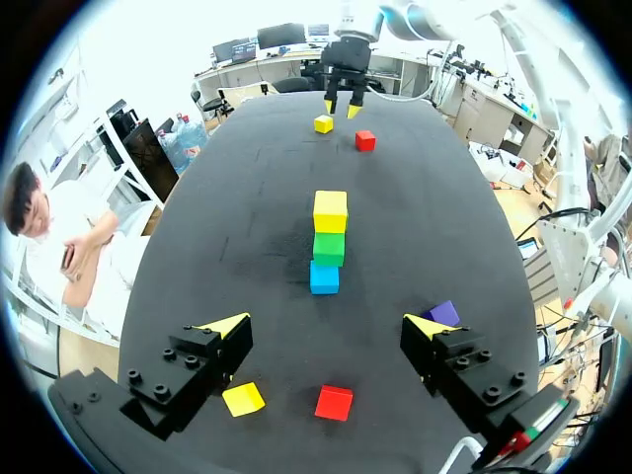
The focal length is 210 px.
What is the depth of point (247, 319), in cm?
10.3
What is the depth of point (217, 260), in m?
0.265
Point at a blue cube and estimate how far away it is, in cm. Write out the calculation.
Position in the image: (323, 276)
Edges: (310, 277), (338, 277)
Size in pixels = 338 - 310 = 28 px
Real size ~ 2.9 cm
Depth = focal length * real size / size in pixels = 210 * 2.9 / 28 = 21.8 cm
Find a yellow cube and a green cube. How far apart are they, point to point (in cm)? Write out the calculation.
Yellow cube: pixel (330, 202), depth ~ 19.6 cm
Green cube: pixel (328, 244), depth ~ 20.5 cm
Difference across the image ~ 4.0 cm
Depth difference = 20.5 - 19.6 = 0.9 cm
Distance = sqrt(difference across the image**2 + depth difference**2) = sqrt(4.0**2 + 0.9**2) = 4.1 cm
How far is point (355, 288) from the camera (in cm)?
24.3
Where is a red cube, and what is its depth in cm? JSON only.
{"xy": [334, 400], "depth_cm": 15.3}
